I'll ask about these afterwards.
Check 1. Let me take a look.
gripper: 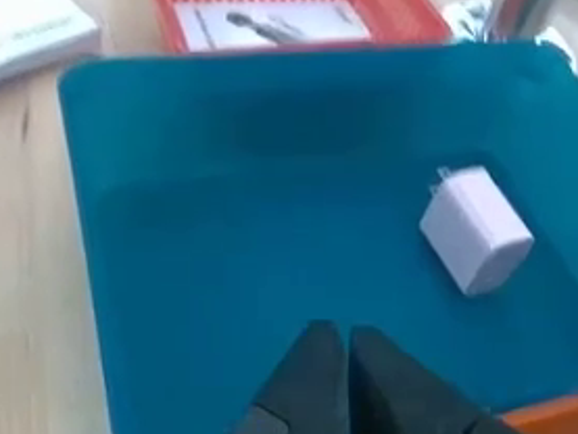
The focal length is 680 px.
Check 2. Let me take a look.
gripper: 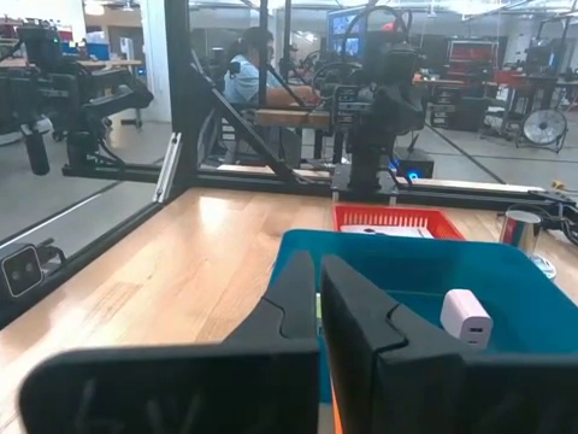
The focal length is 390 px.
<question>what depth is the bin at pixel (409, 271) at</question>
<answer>Approx. 443 mm</answer>
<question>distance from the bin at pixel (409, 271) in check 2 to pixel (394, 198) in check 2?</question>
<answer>Approx. 305 mm</answer>
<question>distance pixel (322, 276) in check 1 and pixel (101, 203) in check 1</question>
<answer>Approx. 112 mm</answer>
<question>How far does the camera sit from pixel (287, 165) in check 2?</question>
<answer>Approx. 774 mm</answer>
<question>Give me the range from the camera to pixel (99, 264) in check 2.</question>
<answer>Approx. 488 mm</answer>
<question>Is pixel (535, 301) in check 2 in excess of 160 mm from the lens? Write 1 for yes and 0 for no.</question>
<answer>1</answer>
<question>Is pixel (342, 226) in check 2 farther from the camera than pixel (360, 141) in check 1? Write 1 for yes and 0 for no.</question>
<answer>1</answer>
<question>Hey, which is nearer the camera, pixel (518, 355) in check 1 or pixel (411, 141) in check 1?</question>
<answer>Pixel (518, 355) in check 1</answer>
